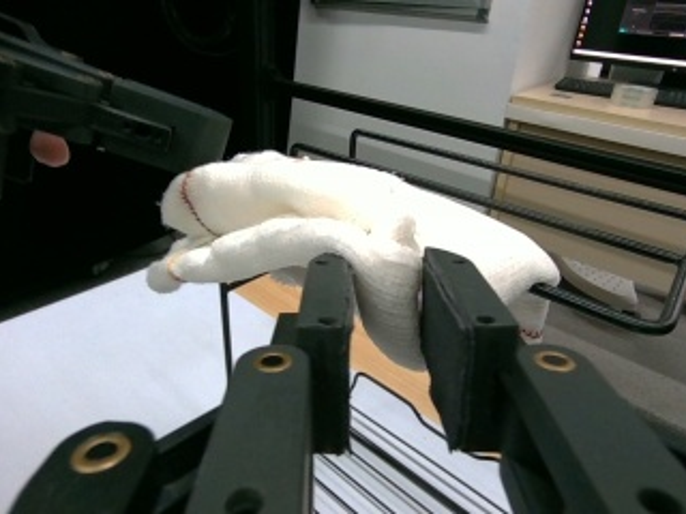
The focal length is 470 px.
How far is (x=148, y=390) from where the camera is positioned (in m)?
0.44

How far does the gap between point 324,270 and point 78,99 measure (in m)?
0.11

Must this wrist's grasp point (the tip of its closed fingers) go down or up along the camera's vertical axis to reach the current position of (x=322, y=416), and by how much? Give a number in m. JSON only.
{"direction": "down", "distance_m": 0.018}

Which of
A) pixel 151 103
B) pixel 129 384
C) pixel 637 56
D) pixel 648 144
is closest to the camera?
pixel 151 103

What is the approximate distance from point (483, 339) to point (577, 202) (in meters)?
1.38

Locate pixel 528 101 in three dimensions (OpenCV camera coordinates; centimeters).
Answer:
(49.7, -41.6, 123.9)

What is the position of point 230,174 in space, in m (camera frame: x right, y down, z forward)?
(-0.033, -0.024, 0.138)

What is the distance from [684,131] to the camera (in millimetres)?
1043

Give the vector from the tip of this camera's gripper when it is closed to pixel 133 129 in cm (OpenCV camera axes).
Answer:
(-7.9, -5.1, 4.3)

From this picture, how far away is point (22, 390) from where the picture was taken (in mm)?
428

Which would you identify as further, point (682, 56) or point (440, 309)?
point (682, 56)

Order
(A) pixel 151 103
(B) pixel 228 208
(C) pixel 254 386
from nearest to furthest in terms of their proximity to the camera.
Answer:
(C) pixel 254 386, (B) pixel 228 208, (A) pixel 151 103

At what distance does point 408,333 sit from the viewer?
0.10 metres

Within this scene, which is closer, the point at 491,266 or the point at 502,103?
the point at 491,266

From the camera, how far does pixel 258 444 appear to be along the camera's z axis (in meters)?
0.05

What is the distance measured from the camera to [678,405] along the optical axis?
1.29 meters

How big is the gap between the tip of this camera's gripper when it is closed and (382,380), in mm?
399

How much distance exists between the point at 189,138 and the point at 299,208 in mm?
66

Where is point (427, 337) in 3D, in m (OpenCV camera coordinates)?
(0.017, 0.016, 0.092)

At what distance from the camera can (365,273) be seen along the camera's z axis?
97mm

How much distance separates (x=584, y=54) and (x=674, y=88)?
0.938 feet

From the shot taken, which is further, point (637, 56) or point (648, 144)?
point (637, 56)

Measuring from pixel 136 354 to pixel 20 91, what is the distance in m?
0.40

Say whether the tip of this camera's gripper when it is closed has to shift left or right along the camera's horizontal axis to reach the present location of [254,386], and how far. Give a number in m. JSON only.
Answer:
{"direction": "left", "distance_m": 0.021}

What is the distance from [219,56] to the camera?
1.49 m

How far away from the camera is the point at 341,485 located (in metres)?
0.37

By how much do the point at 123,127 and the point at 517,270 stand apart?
130 mm
